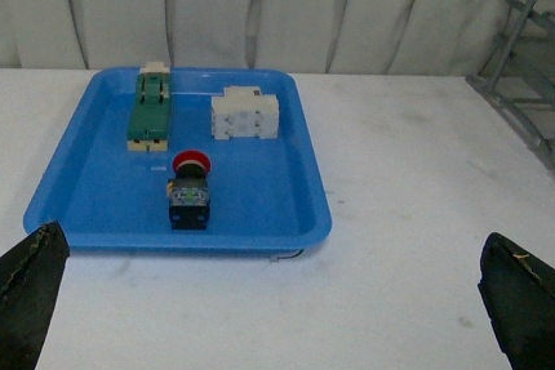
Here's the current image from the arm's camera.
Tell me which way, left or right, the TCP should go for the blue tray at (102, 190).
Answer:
Hmm, left.
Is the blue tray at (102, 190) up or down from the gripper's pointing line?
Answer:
The gripper should go down.
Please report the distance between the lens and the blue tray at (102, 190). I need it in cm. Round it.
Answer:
Its depth is about 51cm.
